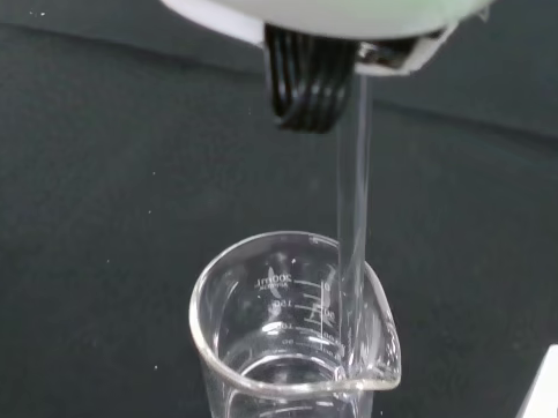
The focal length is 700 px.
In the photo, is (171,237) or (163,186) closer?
(171,237)

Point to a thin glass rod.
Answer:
[352, 201]

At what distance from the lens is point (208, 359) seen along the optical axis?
0.752ft

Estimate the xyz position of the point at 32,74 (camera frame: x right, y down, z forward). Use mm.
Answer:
(-176, -96, 497)

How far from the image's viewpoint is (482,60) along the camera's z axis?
1.614 feet

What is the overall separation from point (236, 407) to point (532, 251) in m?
0.204

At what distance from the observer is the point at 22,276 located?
374 mm

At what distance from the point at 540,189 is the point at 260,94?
0.185 meters

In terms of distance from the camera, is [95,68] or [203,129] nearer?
[203,129]

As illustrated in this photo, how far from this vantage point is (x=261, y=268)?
0.876 ft

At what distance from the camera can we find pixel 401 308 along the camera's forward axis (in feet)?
1.164

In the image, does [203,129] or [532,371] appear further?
[203,129]

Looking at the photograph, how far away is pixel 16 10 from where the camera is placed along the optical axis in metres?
0.556

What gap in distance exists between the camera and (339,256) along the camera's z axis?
0.259 m

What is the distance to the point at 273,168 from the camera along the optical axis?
0.426m

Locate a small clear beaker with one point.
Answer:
(292, 357)

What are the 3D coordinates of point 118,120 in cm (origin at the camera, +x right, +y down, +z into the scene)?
(-10.6, -5.8, 46.0)

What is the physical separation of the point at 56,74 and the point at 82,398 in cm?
26.1

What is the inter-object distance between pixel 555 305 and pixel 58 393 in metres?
0.241
